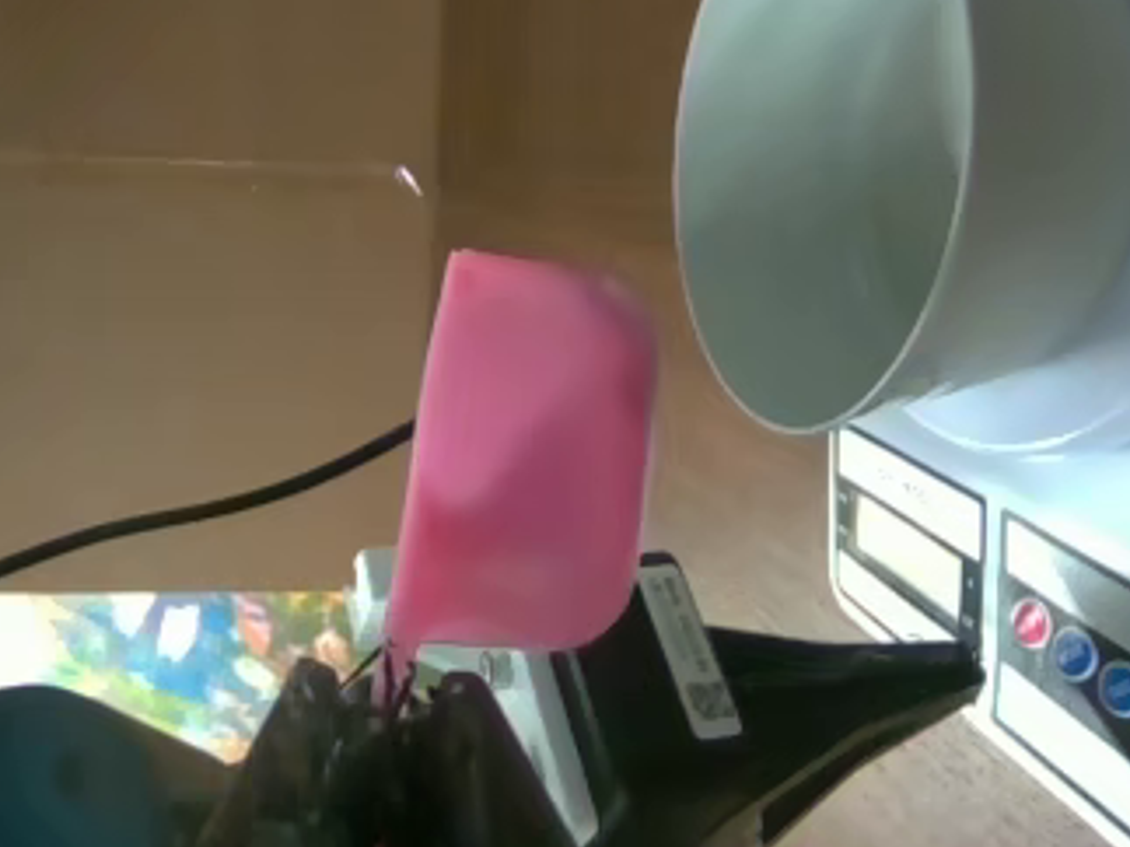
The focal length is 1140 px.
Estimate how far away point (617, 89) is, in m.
0.582
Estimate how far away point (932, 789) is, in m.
0.323
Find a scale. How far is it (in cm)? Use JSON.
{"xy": [1107, 516], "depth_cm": 23.2}
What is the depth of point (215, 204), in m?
1.025
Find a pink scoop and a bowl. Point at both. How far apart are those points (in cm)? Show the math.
Pink scoop: at (533, 446), depth ≈ 10.6 cm
Bowl: at (914, 113), depth ≈ 26.6 cm
Offset in the image plane ≈ 12.2 cm
Depth offset = 26.6 - 10.6 = 16.0 cm
Straight-line distance = sqrt(offset in the image plane^2 + depth offset^2) = sqrt(12.2^2 + 16.0^2) = 20.1 cm
